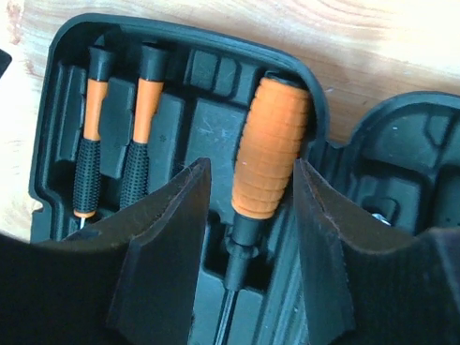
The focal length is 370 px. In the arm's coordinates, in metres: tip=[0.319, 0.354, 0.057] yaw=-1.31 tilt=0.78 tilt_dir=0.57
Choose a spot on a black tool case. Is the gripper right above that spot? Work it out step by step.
Black tool case: at (431, 158)
Spot straight below the gripper: (256, 165)
Offset right in the image ≈ 0.073 m
Offset up in the image ≈ 0.001 m
Image right, in the arm's axes = (cos(yaw), sin(yaw)) = (cos(-1.31), sin(-1.31)) = (0.258, -0.966)
Image up, in the arm's axes = (-sin(yaw), cos(yaw)) = (0.966, 0.258)
Move = offset right * image right + offset up * image up = 0.073 * (0.258, -0.966) + 0.001 * (0.966, 0.258) = (0.020, -0.070) m
Target = tip + move = (0.319, 0.354) + (0.020, -0.070) = (0.339, 0.284) m
Distance to move = sqrt(0.020^2 + (-0.070)^2) = 0.073 m
Lined up (within 0.02 m)? 0.073 >= 0.02, so no
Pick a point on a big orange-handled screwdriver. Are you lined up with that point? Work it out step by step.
Big orange-handled screwdriver: at (276, 118)
Spot straight below the gripper: (256, 165)
Offset right in the image ≈ 0.010 m
Offset up in the image ≈ 0.020 m
Image right, in the arm's axes = (cos(yaw), sin(yaw)) = (cos(-1.31), sin(-1.31)) = (0.258, -0.966)
Image up, in the arm's axes = (-sin(yaw), cos(yaw)) = (0.966, 0.258)
Move = offset right * image right + offset up * image up = 0.010 * (0.258, -0.966) + 0.020 * (0.966, 0.258) = (0.022, -0.004) m
Target = tip + move = (0.319, 0.354) + (0.022, -0.004) = (0.341, 0.350) m
Distance to move = sqrt(0.022^2 + (-0.004)^2) = 0.022 m
Lined up (within 0.02 m)? 0.022 >= 0.02, so no
